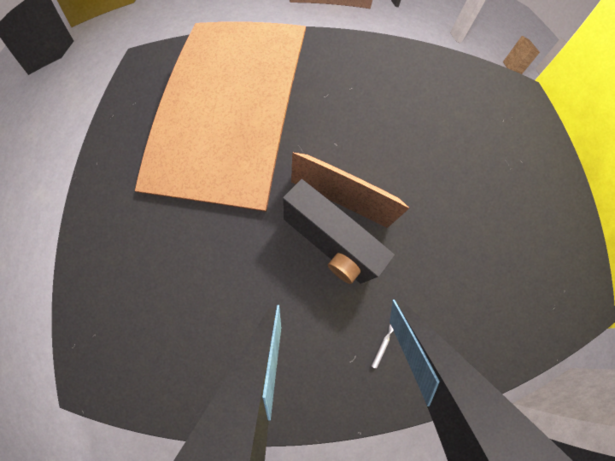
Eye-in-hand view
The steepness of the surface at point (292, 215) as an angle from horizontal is 90 deg.
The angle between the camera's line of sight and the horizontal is 72 deg.
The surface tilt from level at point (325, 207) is 0 deg.
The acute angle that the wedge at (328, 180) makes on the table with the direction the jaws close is 27 deg.
